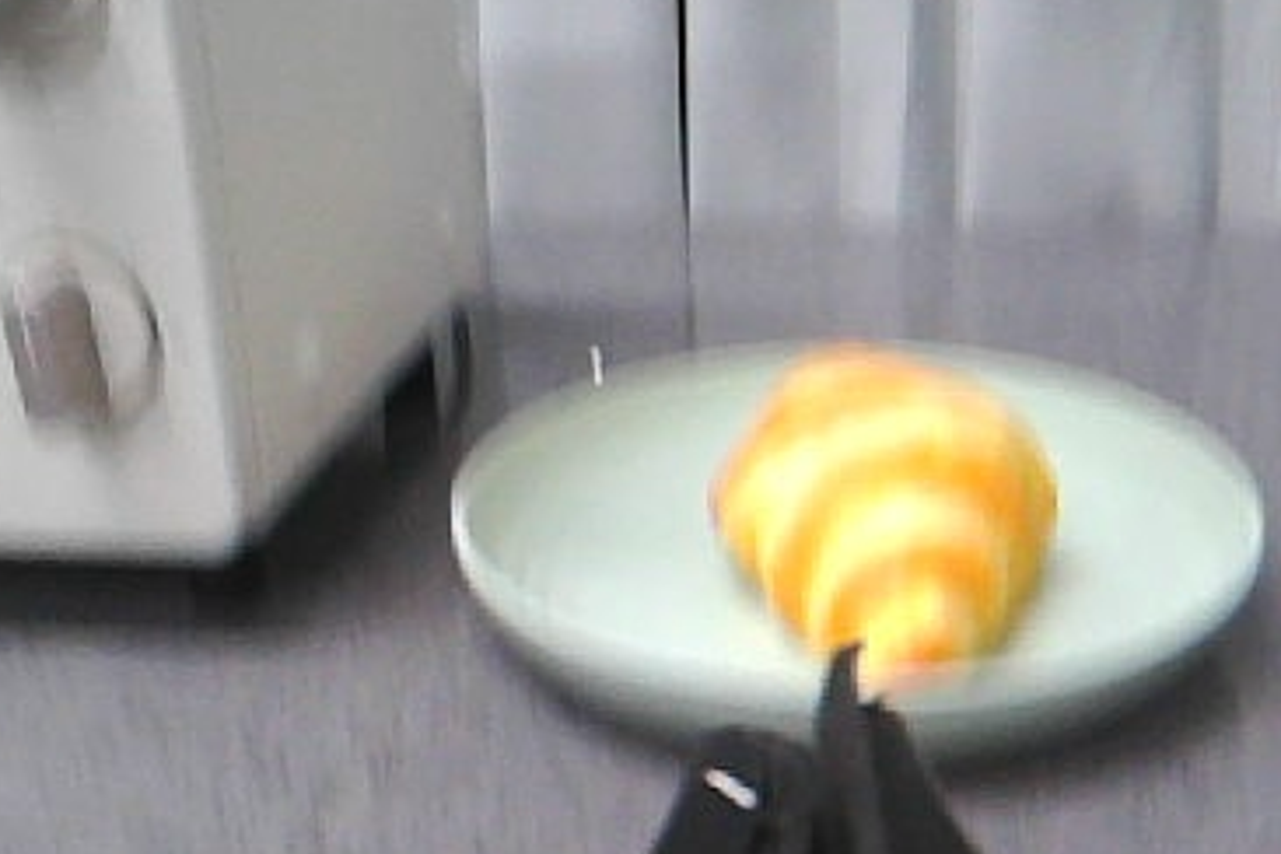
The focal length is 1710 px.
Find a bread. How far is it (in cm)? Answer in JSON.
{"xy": [880, 495], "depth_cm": 38.5}
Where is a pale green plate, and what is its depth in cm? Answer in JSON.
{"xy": [593, 554], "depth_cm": 43.6}
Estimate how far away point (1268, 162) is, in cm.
73.6
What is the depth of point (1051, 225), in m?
0.76
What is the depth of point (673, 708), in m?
0.35
